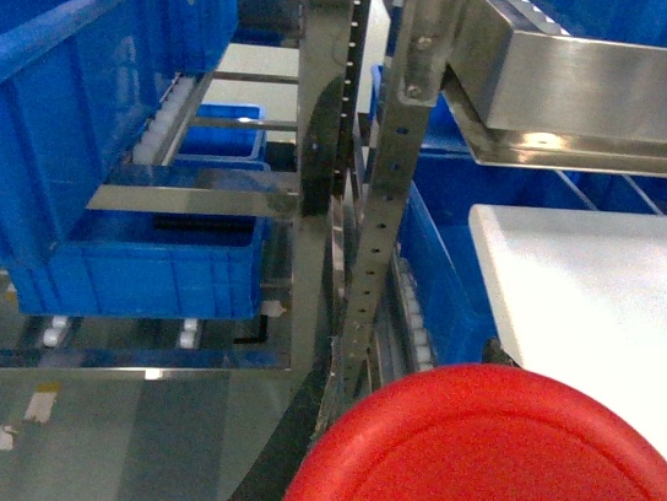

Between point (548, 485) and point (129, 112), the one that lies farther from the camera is point (129, 112).
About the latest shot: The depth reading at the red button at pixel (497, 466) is 0.065m.
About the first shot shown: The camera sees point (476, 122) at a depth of 0.447m.
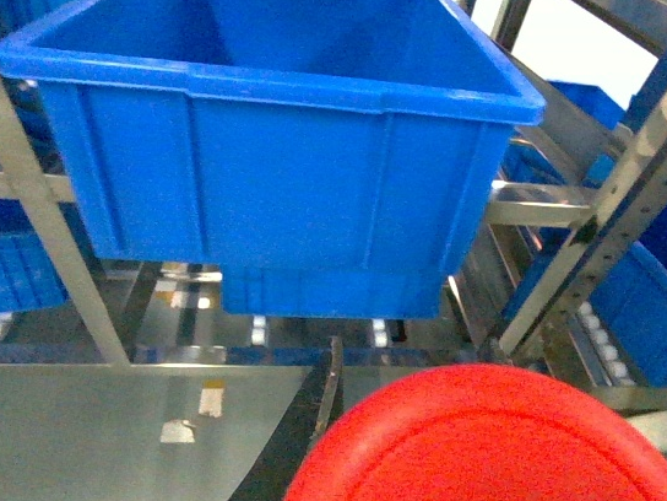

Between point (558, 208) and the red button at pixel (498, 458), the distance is 0.592m.
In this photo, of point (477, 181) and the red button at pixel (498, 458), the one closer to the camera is the red button at pixel (498, 458).
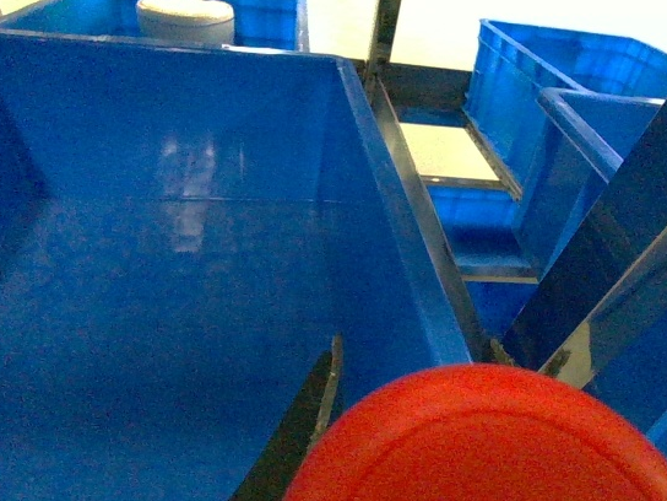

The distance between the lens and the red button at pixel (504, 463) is 0.062m.
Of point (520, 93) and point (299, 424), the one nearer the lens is point (299, 424).
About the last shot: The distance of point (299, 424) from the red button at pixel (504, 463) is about 0.035m.
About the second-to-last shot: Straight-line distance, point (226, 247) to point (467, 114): 0.218m.
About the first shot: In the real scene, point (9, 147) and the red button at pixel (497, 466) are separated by 0.399m, point to point.
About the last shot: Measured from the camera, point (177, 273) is 0.483m away.
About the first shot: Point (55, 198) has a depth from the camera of 0.426m.
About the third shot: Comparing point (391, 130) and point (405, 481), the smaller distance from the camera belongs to point (405, 481).
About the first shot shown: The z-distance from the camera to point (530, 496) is 0.062m.
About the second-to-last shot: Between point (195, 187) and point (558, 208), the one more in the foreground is point (195, 187).
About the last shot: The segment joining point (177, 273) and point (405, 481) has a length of 0.449m.
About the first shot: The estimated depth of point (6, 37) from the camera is 0.349m.
